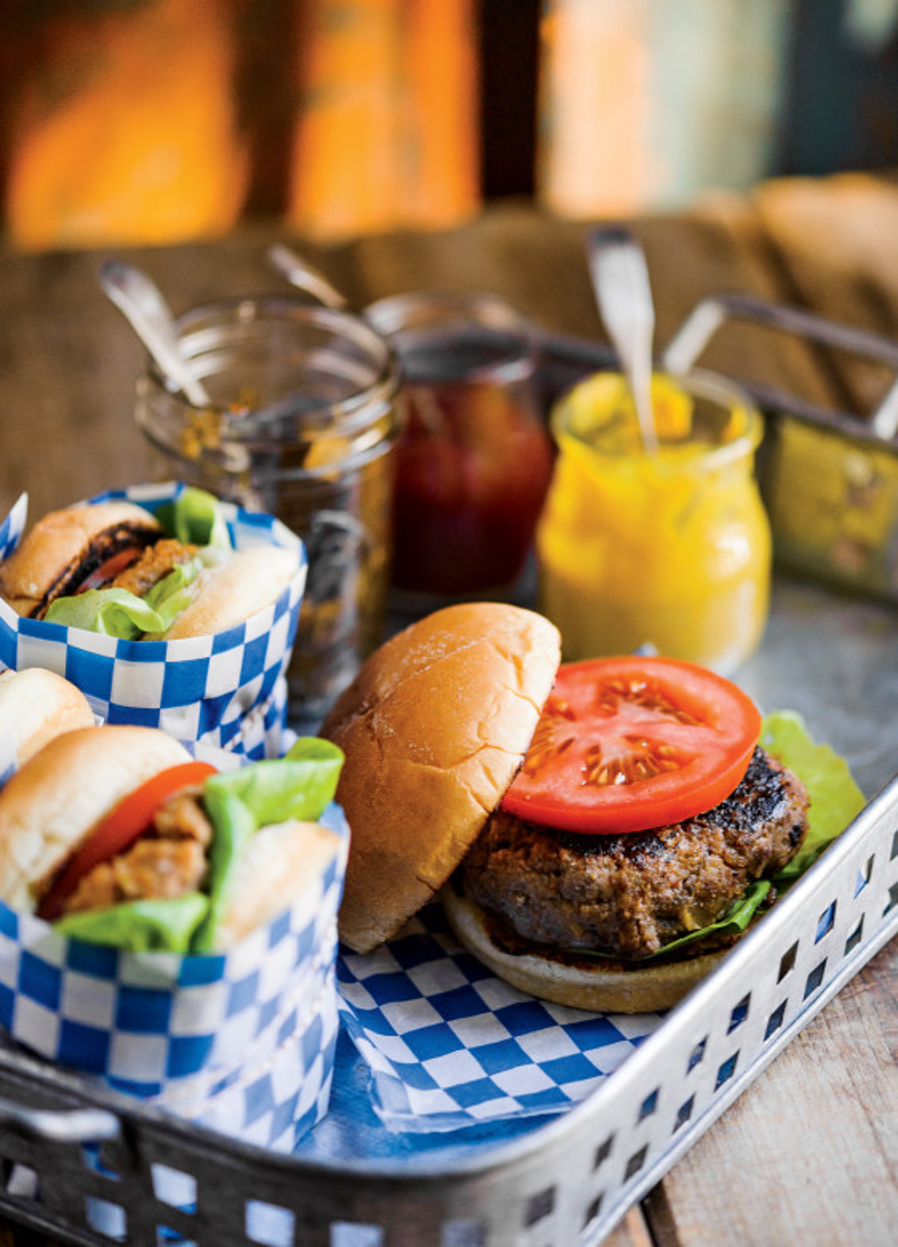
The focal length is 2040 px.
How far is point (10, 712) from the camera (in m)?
0.49
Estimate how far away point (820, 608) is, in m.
0.71
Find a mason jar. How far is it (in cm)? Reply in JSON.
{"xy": [293, 459], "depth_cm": 62.4}
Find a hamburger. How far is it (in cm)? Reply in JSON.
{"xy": [561, 809], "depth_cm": 53.0}
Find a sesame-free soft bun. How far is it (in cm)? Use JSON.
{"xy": [433, 753], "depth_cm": 54.0}
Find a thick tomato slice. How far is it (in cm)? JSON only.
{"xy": [633, 745], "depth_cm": 55.0}
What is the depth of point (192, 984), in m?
0.44
